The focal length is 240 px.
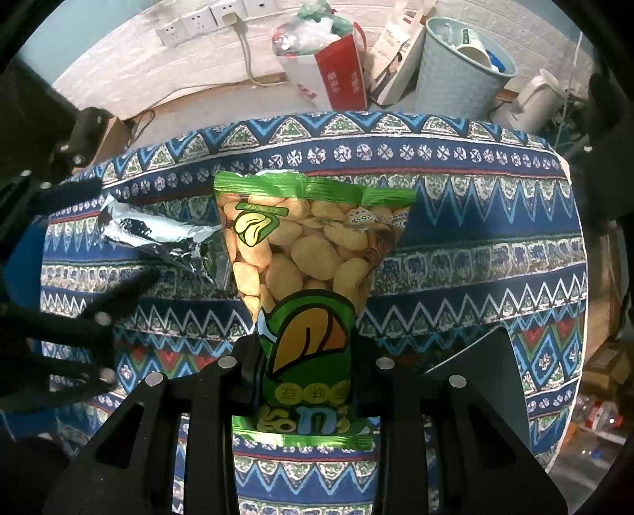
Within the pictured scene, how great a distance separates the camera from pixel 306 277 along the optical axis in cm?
7.2

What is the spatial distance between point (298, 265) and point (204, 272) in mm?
114

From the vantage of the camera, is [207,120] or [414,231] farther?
[207,120]

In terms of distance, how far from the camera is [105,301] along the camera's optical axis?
8.8cm

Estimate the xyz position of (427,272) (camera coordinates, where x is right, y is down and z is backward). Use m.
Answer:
(0.079, 0.011, -0.146)

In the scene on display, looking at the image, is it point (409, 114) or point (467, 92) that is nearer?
point (409, 114)

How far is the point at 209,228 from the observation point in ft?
0.503

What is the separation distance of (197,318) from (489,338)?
0.681ft

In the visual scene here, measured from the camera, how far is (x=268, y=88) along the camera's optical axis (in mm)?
619

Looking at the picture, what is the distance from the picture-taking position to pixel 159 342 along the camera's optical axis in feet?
0.533

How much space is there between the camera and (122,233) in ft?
0.482

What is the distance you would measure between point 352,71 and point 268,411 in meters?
0.576

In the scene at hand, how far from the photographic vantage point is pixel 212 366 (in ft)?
0.241

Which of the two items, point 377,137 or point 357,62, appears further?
point 357,62

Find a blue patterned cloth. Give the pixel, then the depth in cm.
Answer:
[455, 221], 14.3 cm

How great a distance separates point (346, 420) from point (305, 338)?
0.037 metres

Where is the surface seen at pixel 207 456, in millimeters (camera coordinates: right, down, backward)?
(-23, 46, -39)

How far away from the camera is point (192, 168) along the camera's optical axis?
0.161 meters
